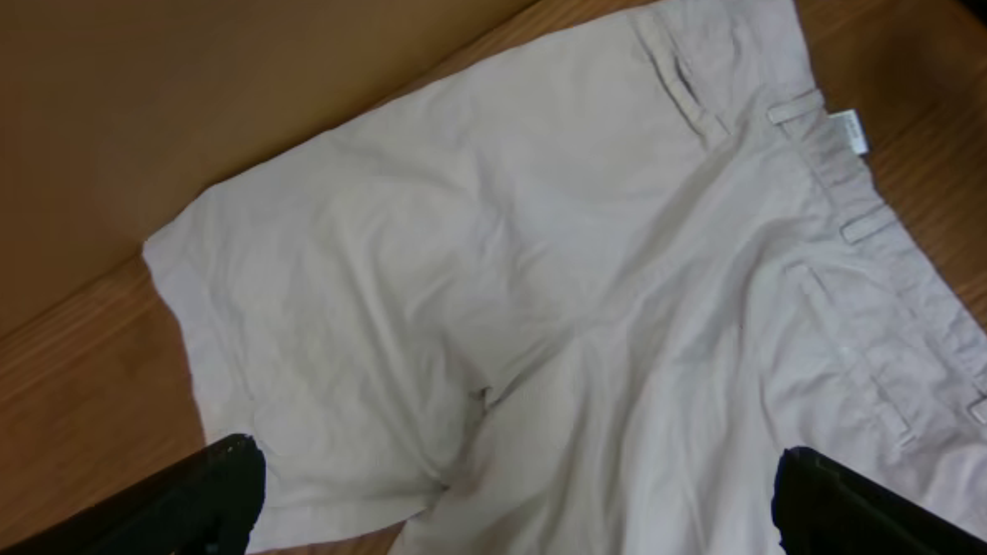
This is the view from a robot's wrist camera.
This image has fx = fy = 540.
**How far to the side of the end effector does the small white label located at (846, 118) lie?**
Approximately 0.258 metres right.

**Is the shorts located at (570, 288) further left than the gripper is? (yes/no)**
No.

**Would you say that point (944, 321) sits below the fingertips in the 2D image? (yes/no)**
No.

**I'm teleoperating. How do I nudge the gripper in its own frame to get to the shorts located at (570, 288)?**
It's 0.036 metres right, 0.115 metres down and 0.291 metres forward.

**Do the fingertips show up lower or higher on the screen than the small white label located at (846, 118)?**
In the photo, the fingertips appear lower than the small white label located at (846, 118).

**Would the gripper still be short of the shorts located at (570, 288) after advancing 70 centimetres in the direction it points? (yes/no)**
No.

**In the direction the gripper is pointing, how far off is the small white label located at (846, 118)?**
Around 0.368 metres to go.

